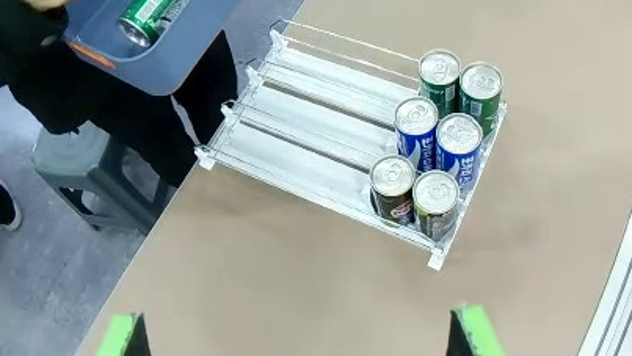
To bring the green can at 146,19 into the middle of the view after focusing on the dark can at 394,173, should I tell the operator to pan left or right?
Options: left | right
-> left
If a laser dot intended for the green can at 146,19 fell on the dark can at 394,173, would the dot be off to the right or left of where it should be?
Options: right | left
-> right
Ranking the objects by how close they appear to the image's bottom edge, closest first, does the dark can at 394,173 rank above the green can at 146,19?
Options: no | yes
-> yes
